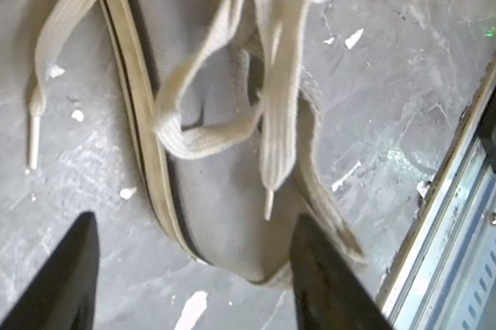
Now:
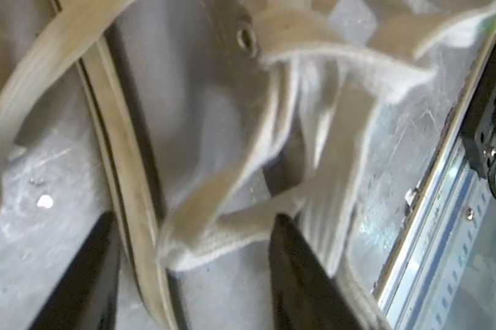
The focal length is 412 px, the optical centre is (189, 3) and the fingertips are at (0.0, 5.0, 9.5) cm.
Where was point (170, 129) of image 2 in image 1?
[169, 50]
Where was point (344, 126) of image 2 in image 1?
[287, 28]
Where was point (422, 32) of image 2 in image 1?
out of view
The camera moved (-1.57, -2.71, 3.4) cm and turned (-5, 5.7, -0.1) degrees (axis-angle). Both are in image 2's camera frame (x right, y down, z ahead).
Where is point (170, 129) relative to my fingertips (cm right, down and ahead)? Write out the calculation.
In image 1: (169, 50)
Lens distortion: small
Without the rotation = (169, 50) rotated by (5, -5.7, 0.1) degrees = (128, 14)
Parallax in y = 14 - 129 = -115 px
Pixels from centre = 14 - 3 = 11 px
Depth = (focal length * move down - pixels from centre * move ahead) / parallax = (412 * (-2.71) - 11 * 3.4) / (-115) = (-1116.52 - 37.4) / (-115) = -1153.92 / (-115) = 10.0 cm
Right of the camera ≈ -0.5 cm
Down from the camera ≈ 2.9 cm
Offset = (right, down, depth) - fingertips = (-0.5, 2.9, 10.0) - (0.0, 5.0, 9.5) = (-0.5, -2.1, 0.5) cm
Would closing now pinch that exact spot? maybe
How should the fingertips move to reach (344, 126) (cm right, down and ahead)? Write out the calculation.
In image 1: (287, 28)
Lens distortion: small
Without the rotation = (287, 28) rotated by (5, -5.7, 0.1) degrees = (244, -8)
Parallax in y = -8 - 126 = -134 px
Pixels from centre = -8 - 3 = -11 px
Depth = (focal length * move down - pixels from centre * move ahead) / parallax = (412 * (-2.71) - (-11) * 3.4) / (-134) = (-1116.52 - (-37.4)) / (-134) = -1079.12 / (-134) = 8.1 cm
Right of the camera ≈ 3.0 cm
Down from the camera ≈ 2.2 cm
Offset = (right, down, depth) - fingertips = (3.0, 2.2, 8.1) - (0.0, 5.0, 9.5) = (3.0, -2.8, -1.4) cm
Would closing now pinch that exact spot? no
